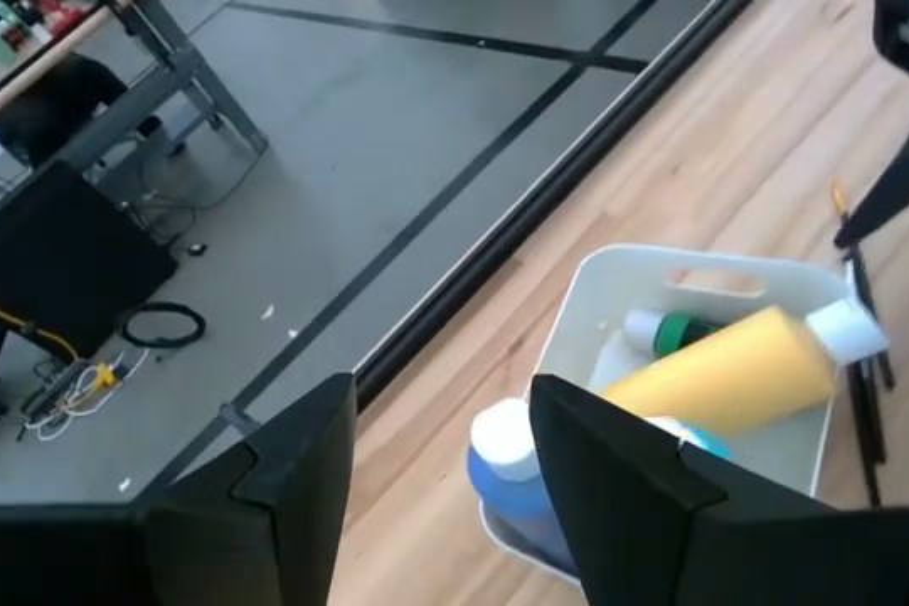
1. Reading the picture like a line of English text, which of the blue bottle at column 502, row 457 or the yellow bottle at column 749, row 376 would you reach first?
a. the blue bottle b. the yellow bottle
a
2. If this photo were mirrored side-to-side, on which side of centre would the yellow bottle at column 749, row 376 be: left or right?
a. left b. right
a
